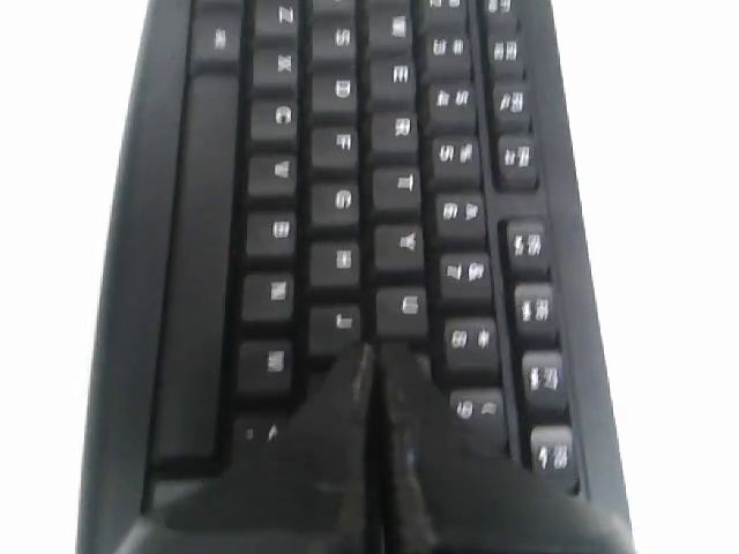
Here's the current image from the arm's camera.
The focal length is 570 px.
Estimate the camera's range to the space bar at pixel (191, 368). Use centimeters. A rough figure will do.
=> ~16 cm.
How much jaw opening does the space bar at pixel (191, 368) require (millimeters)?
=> ~17 mm.
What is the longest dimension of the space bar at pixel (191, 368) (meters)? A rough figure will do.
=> ~0.12 m.
